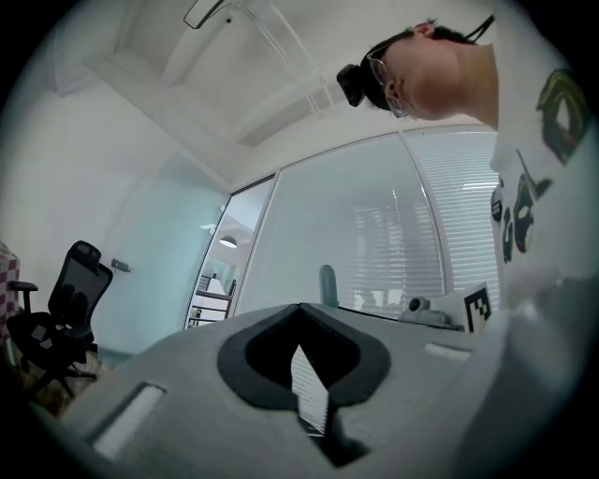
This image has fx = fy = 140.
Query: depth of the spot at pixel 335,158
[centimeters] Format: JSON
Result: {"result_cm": 101.4}
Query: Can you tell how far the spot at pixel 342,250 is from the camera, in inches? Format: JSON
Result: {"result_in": 27.0}
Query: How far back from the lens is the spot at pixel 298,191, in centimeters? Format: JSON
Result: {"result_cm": 106.3}
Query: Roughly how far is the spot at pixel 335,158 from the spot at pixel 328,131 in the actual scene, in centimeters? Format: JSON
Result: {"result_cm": 55.6}
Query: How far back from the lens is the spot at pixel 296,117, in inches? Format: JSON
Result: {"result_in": 71.4}
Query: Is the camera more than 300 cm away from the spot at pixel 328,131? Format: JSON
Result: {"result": false}
